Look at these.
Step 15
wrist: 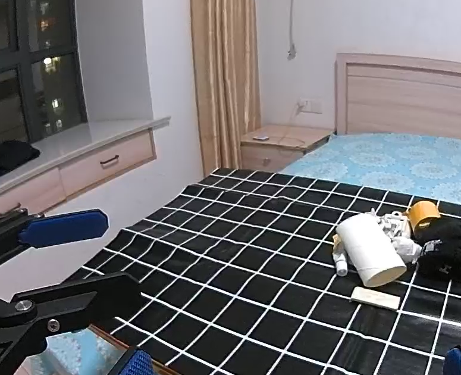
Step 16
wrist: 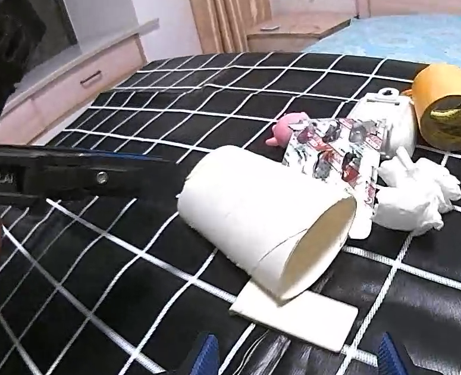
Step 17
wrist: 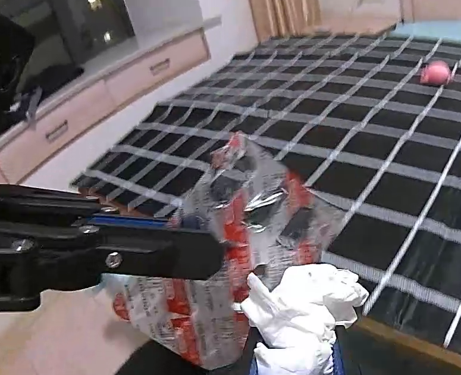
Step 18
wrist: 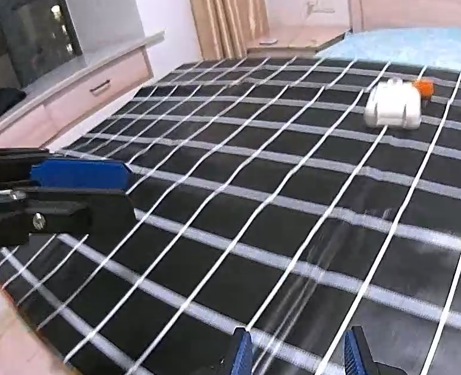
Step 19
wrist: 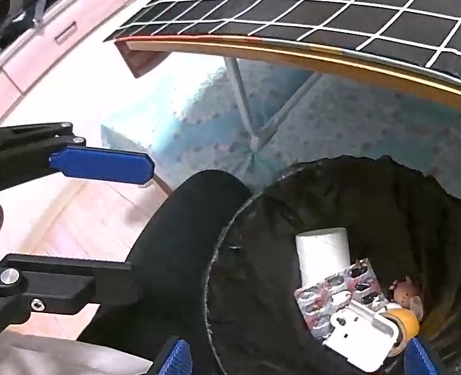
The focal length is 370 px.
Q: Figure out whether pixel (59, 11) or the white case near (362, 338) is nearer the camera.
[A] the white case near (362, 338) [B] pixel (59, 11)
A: A
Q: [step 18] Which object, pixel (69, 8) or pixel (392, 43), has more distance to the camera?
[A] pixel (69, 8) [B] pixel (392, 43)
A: A
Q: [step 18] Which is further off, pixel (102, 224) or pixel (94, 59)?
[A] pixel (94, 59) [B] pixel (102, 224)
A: A
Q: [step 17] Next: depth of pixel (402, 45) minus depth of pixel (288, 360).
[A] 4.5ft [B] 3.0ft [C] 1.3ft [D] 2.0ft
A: C
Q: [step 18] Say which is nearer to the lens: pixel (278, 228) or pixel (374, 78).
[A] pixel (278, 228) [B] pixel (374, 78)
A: A
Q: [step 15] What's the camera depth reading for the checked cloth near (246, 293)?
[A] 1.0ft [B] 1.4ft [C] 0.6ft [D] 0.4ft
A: B
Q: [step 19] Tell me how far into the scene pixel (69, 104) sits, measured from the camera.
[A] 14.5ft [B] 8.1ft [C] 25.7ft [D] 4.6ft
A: D
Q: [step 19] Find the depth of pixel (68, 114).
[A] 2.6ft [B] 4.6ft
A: B
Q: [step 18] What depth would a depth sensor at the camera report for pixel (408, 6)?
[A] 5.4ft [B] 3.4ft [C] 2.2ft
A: A
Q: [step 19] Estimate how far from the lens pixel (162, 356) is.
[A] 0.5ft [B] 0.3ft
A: B
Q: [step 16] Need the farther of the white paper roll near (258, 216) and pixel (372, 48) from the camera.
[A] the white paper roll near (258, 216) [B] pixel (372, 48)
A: B
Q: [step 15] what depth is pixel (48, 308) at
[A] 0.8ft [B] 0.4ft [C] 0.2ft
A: B
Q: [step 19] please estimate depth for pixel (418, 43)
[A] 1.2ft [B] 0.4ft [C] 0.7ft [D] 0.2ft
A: C
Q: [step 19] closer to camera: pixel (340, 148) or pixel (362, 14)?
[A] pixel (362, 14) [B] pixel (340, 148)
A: A
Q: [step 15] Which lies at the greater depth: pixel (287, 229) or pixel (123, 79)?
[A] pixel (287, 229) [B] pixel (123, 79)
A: B
